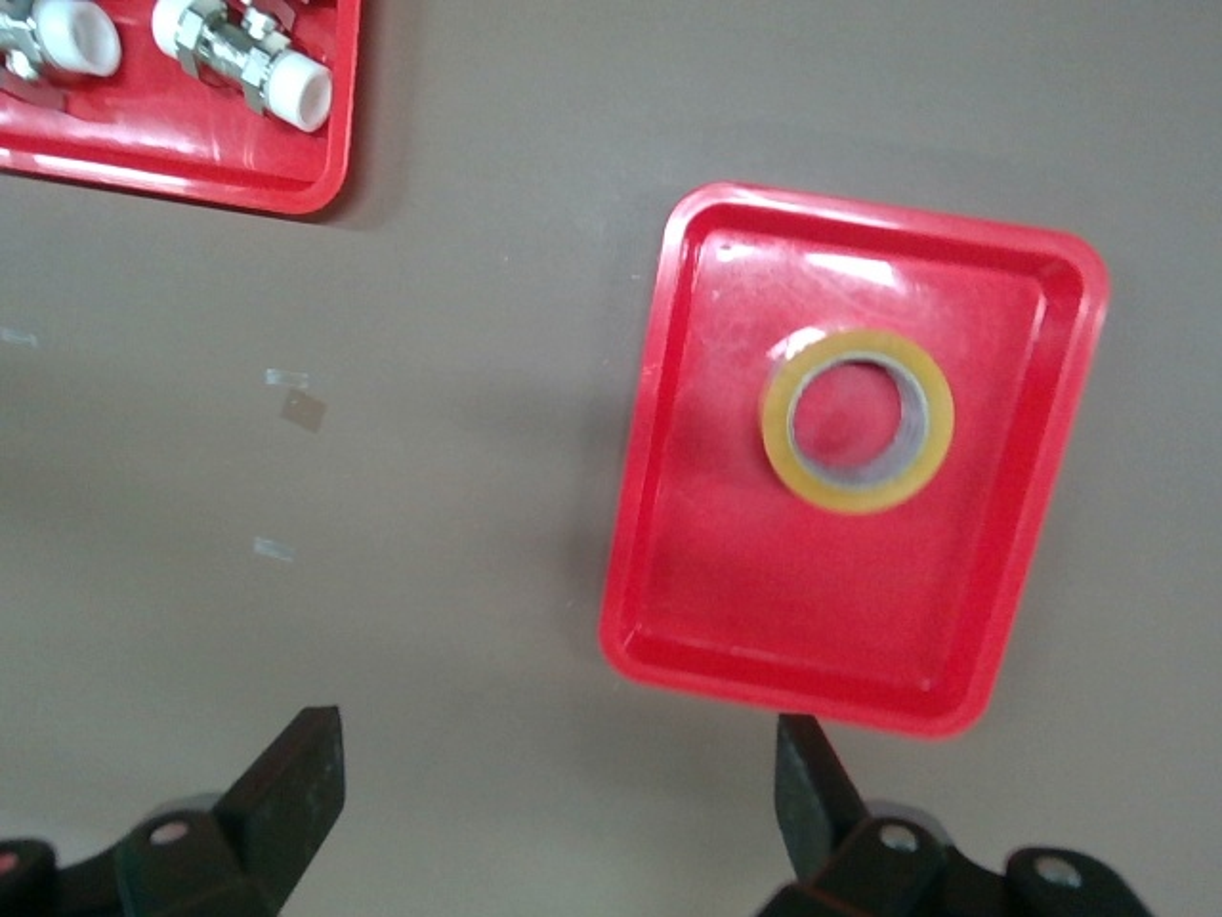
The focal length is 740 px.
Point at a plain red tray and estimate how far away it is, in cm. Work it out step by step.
Pixel: (749, 593)
Opposite edges: (635, 419), (1049, 494)
Size in the image = √((1049 − 635)² + (494 − 419)²) = 421 px
True size ≈ 26.9 cm
Depth = focal length × true size / size in the image = 740 × 26.9 / 421 = 47.3 cm
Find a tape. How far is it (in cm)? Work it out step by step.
Pixel: (902, 469)
Opposite edges: (760, 421), (953, 421)
Size in the image = 953 − 760 = 193 px
True size ≈ 11.8 cm
Depth = focal length × true size / size in the image = 740 × 11.8 / 193 = 45.2 cm
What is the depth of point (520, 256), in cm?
49.2
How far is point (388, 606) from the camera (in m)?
0.554
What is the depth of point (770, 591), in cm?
52.0
